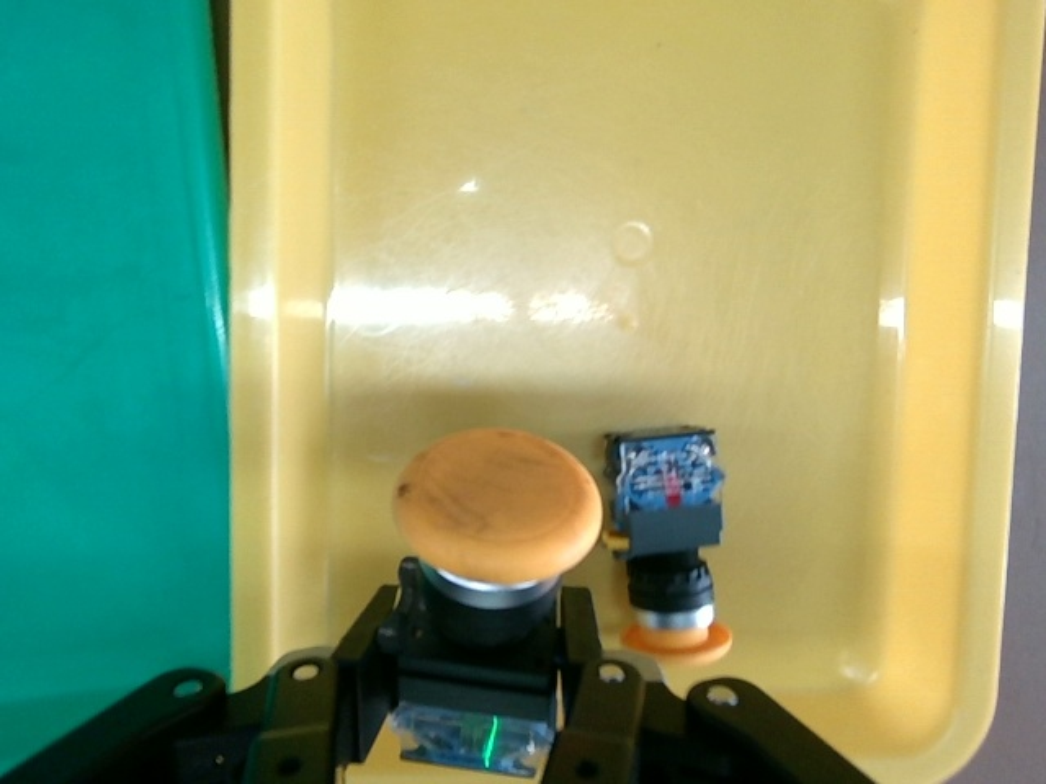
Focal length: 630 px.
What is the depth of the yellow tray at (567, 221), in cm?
21.4
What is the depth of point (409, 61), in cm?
22.2
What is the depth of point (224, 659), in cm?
22.8
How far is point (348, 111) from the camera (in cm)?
22.1
